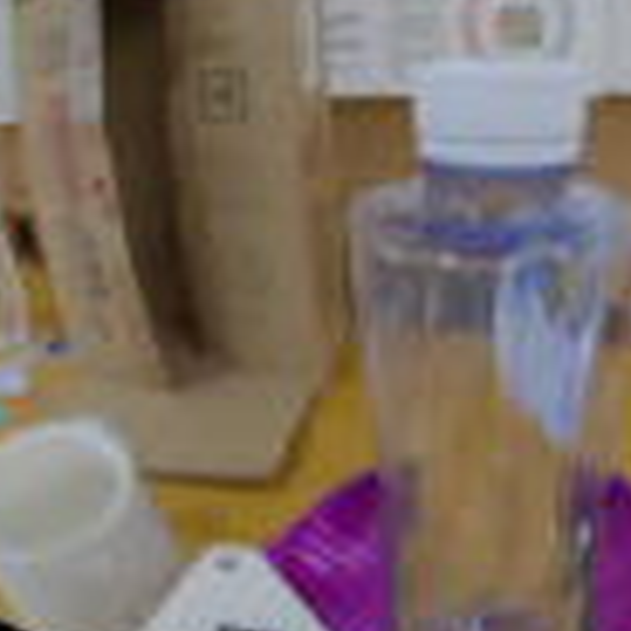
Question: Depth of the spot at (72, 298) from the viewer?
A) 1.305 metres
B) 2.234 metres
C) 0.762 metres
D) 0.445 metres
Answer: D) 0.445 metres

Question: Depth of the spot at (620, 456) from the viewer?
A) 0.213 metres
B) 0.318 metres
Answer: B) 0.318 metres

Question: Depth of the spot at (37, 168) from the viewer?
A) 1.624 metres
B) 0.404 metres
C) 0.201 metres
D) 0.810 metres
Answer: B) 0.404 metres

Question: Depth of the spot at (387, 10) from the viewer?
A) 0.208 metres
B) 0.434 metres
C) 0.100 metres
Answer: B) 0.434 metres

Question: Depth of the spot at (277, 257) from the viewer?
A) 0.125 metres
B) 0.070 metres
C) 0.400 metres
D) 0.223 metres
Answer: C) 0.400 metres

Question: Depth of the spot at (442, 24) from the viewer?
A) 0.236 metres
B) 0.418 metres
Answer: B) 0.418 metres

